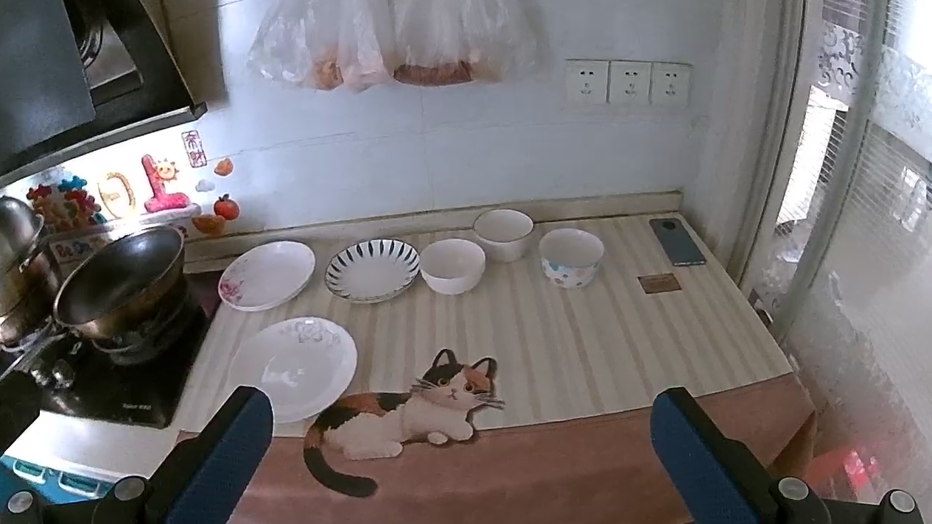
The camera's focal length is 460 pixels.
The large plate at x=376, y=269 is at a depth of 87.0 cm.
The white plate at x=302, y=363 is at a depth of 68.8 cm.
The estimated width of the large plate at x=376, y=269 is 18.2 cm.
